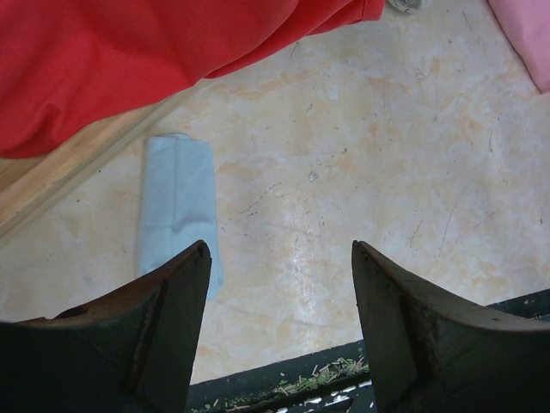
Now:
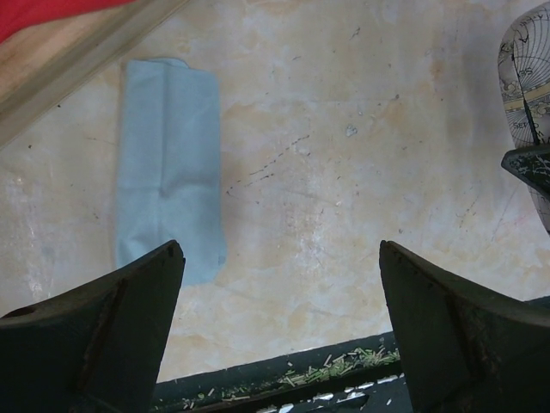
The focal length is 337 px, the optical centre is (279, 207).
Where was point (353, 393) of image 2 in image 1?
[339, 397]
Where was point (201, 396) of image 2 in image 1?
[207, 406]
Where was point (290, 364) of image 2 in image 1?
[282, 374]
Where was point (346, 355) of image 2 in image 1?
[330, 365]
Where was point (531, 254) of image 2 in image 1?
[475, 266]
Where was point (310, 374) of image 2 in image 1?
[301, 383]
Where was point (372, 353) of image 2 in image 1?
[353, 362]
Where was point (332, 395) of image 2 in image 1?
[320, 399]
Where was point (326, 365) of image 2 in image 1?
[314, 374]
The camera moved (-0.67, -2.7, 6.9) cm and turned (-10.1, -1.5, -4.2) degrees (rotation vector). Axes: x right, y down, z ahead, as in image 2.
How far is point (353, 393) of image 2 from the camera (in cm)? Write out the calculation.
In image 1: (339, 397)
Lens distortion: small
Without the rotation = (339, 397) rotated by (10.1, 1.5, 4.2) degrees = (332, 330)
Parallax in y = 330 - 393 = -63 px
Pixels from centre = 330 - 207 = 123 px
Depth = (focal length · move down - pixels from centre · move ahead) / parallax = (337 · (-2.7) - 123 · 6.9) / (-63) = (-909.9 - 848.7) / (-63) = -1758.6 / (-63) = 27.9 cm
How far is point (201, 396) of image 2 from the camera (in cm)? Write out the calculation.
In image 1: (207, 406)
Lens distortion: small
Without the rotation = (207, 406) rotated by (10.1, 1.5, 4.2) degrees = (210, 327)
Parallax in y = 327 - 396 = -69 px
Pixels from centre = 327 - 207 = 120 px
Depth = (focal length · move down - pixels from centre · move ahead) / parallax = (337 · (-2.7) - 120 · 6.9) / (-69) = (-909.9 - 828) / (-69) = -1737.9 / (-69) = 25.2 cm
